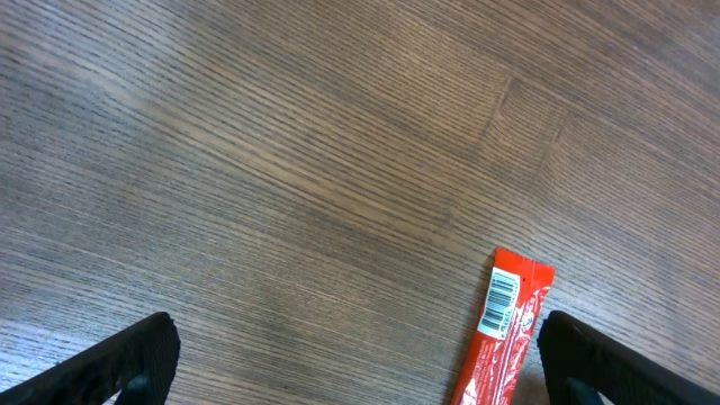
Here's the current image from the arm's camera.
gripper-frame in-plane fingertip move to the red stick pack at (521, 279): 81 millimetres right and 43 millimetres down.
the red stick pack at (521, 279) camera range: 183 millimetres.
